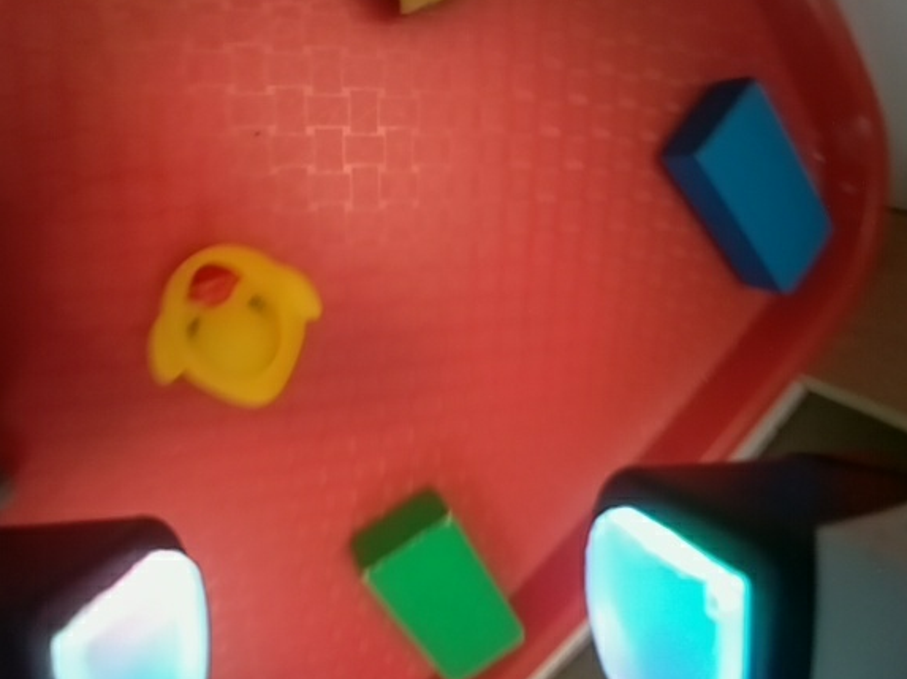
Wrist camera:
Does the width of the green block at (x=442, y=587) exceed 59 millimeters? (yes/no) No
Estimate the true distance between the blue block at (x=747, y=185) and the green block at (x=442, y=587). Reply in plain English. Best guess: 141 millimeters.
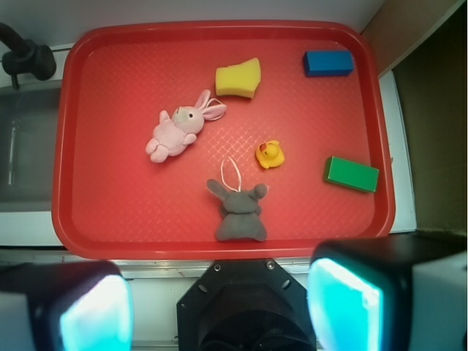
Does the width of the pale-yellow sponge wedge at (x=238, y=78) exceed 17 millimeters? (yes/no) Yes
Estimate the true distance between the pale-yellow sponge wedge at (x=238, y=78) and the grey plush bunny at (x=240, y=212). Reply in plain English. Best guess: 155 millimeters.
